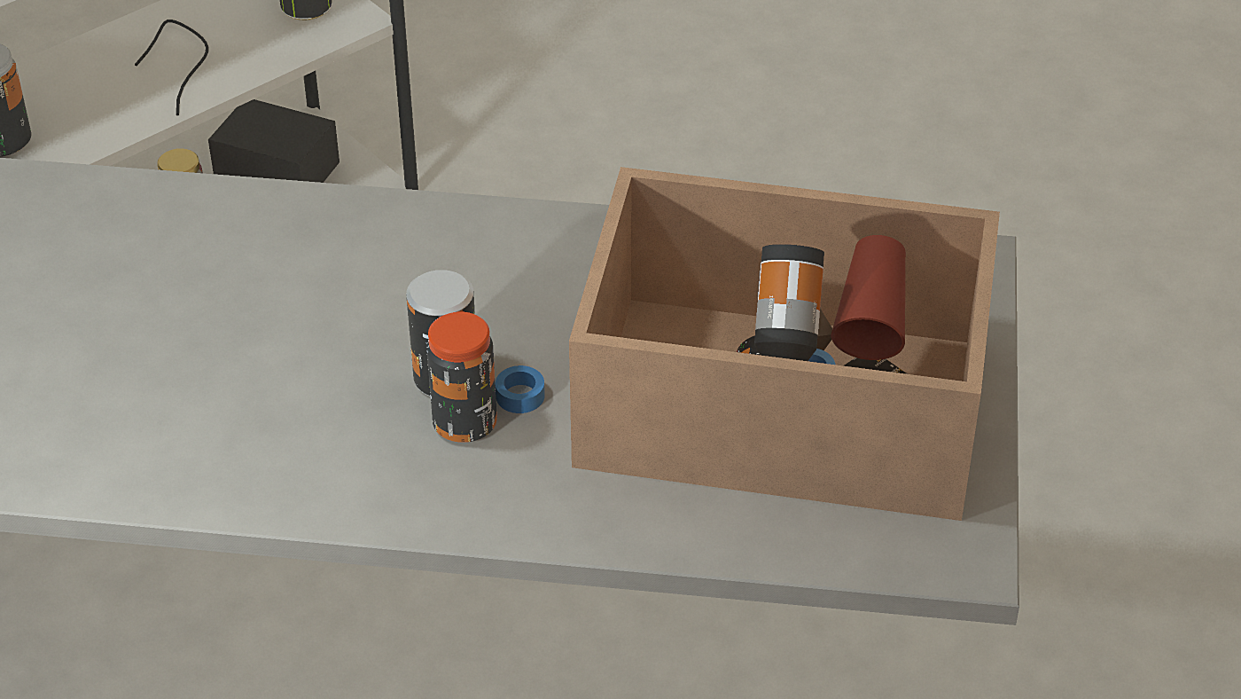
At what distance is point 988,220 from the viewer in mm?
2233

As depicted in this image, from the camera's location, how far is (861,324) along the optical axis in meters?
2.239

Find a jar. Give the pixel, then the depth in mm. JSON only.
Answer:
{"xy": [462, 377], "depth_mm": 2181}

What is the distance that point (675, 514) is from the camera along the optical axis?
2.181 meters

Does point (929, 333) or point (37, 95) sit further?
point (37, 95)

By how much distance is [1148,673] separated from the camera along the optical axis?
2817 mm

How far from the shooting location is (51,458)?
2.235 meters

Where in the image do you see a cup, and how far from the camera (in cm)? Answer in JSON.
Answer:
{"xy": [873, 301], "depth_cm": 217.9}

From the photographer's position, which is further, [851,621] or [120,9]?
[120,9]

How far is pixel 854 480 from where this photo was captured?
2164mm

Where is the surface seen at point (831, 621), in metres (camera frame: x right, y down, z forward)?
(0.266, 0.343, 2.878)

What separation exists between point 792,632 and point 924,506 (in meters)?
0.727

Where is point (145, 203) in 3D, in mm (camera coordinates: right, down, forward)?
(-525, -161, 2517)

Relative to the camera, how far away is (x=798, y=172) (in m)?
3.528

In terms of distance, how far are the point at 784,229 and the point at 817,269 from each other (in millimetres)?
139

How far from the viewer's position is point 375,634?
2.862 meters

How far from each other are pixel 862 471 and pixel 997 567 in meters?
0.154

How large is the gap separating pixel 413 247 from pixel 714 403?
0.486m

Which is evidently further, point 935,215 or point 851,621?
point 851,621
